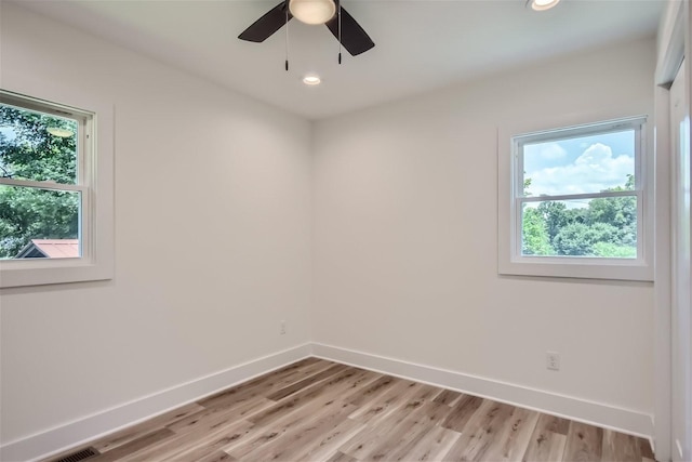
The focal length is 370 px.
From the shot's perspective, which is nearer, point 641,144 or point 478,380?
point 641,144

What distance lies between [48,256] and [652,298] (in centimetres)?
372

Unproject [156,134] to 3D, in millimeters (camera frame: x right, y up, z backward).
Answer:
(-1366, 693, -2678)

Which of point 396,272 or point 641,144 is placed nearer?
point 641,144

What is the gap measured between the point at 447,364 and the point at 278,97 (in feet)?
9.06

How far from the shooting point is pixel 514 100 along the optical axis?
2846 millimetres

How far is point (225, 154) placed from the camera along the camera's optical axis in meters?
3.16

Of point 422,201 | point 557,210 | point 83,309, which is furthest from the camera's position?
point 422,201

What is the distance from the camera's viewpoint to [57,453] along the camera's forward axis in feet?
7.06

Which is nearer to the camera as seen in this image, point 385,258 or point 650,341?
point 650,341

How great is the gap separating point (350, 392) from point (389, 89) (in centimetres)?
254

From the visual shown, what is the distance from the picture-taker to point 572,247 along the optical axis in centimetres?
268

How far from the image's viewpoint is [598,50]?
2.50 meters

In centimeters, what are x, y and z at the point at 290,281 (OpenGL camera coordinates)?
(-56, -51, -377)

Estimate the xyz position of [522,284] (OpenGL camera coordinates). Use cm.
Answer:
(132, -40, -278)

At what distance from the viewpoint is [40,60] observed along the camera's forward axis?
84.6 inches

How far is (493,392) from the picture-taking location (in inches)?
113

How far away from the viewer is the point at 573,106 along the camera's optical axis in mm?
2604

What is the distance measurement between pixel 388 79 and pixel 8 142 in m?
2.52

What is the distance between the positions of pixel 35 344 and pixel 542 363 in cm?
326

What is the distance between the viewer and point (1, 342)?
1.99 m

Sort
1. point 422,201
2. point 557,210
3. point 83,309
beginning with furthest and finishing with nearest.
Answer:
point 422,201
point 557,210
point 83,309

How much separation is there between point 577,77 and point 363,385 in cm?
286
